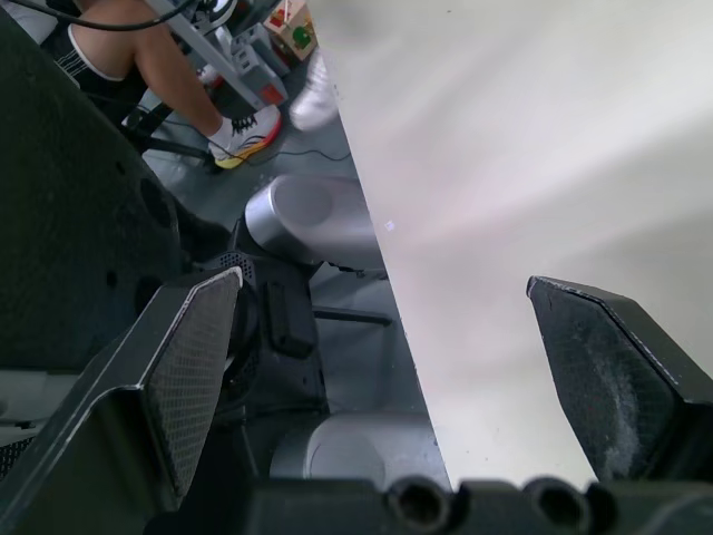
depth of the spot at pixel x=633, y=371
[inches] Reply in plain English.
The depth is 2.7 in.
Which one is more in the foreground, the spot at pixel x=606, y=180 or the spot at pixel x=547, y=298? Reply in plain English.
The closer one is the spot at pixel x=547, y=298.
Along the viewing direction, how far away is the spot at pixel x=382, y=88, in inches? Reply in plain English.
8.8 in or so.
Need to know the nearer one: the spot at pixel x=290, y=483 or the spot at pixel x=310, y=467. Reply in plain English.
The spot at pixel x=290, y=483, I think.
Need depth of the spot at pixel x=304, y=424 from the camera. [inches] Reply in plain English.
About 12.9 in.
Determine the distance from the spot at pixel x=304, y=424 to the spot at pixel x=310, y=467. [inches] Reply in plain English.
Roughly 1.6 in.
